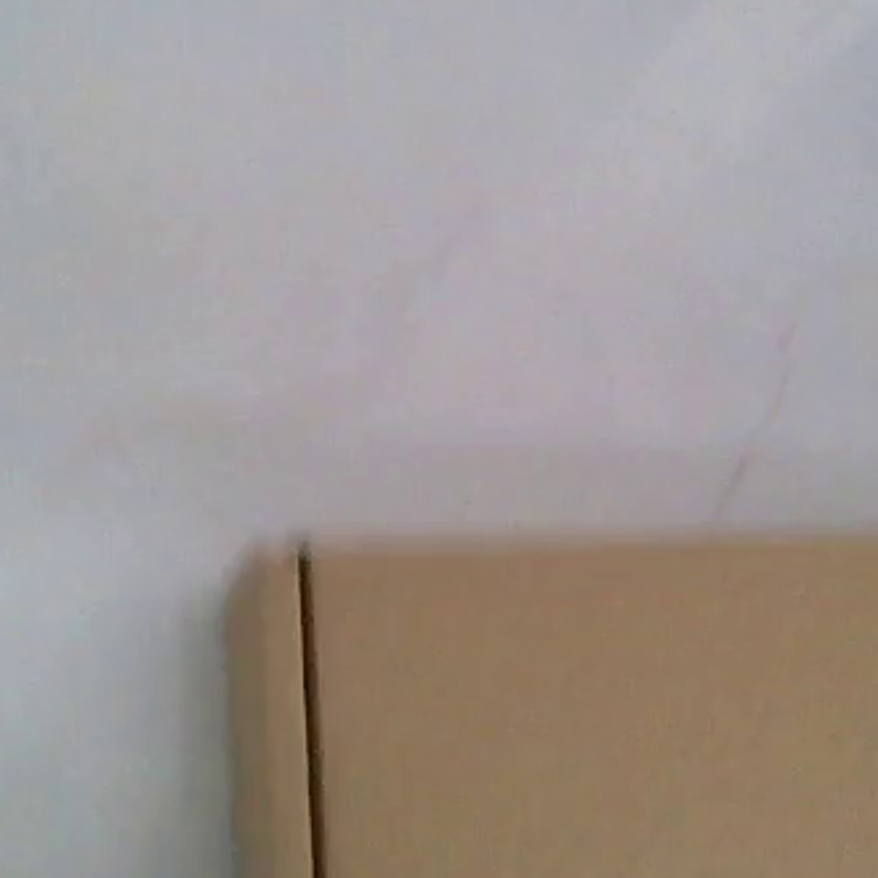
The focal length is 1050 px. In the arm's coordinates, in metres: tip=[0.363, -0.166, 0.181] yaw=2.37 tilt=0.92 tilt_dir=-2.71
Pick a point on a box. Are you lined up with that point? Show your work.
Box: at (740, 775)
Going straight down, the gripper lands at: (175, 816)
Offset right in the image ≈ 0.117 m
Offset up in the image ≈ 0.007 m
Image right, in the arm's axes = (cos(yaw), sin(yaw)) = (cos(2.37), sin(2.37)) = (-0.717, 0.697)
Image up, in the arm's axes = (-sin(yaw), cos(yaw)) = (-0.697, -0.717)
Move = offset right × image right + offset up × image up = 0.117 × (-0.717, 0.697) + 0.007 × (-0.697, -0.717) = (-0.089, 0.077) m
Target = tip + move = (0.363, -0.166) + (-0.089, 0.077) = (0.274, -0.089) m
Length of the move = √((-0.089)² + 0.077²) = 0.118 m
Lined up (within 0.02 m)? 0.118 ≥ 0.02, so no
